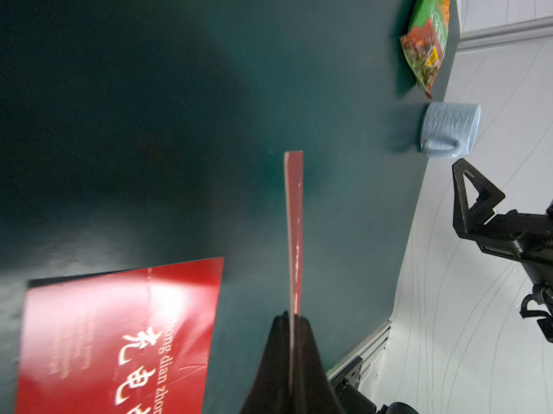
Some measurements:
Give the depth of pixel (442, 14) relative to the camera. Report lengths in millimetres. 327 millimetres, roughly.
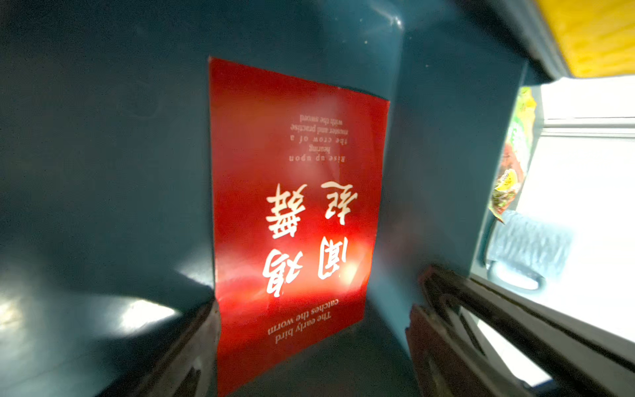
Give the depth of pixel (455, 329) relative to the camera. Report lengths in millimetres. 92 millimetres, roughly.
